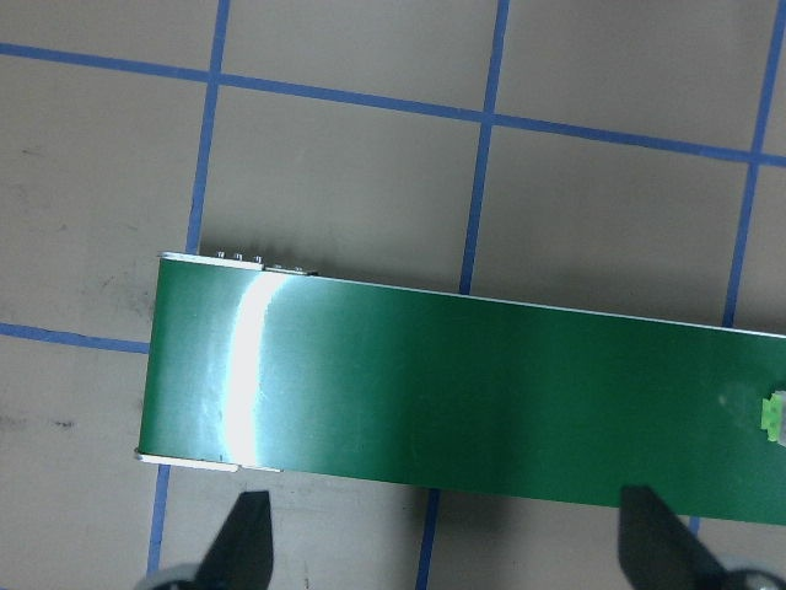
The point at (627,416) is 7 centimetres above the work surface.
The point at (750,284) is 0 centimetres above the work surface.
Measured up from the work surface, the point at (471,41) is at 0 centimetres.
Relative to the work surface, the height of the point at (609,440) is 7 centimetres.
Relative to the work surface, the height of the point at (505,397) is 7 centimetres.
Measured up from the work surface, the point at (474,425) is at 7 centimetres.
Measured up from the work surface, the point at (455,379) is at 7 centimetres.
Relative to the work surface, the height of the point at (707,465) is 8 centimetres.
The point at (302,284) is 7 centimetres above the work surface.
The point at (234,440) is 7 centimetres above the work surface.
